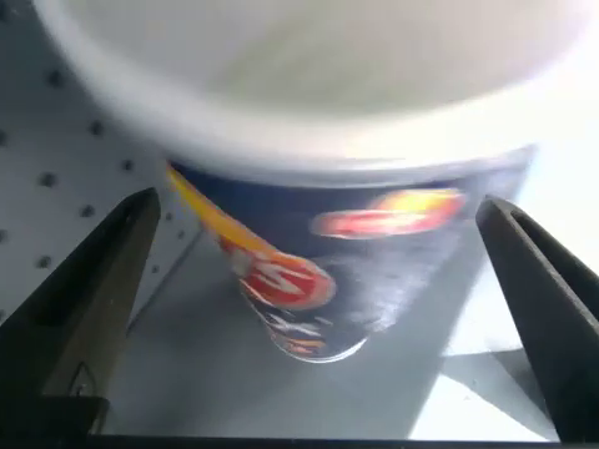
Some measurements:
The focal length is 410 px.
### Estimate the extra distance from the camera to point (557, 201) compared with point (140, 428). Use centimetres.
6.2

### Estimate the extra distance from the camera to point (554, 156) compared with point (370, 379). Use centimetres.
6.3

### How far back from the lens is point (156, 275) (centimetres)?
22.3

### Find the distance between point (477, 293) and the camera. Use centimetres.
23.7

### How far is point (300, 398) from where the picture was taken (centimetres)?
21.1

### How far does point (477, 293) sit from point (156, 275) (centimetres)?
18.3

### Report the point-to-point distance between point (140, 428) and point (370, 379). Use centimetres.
12.1

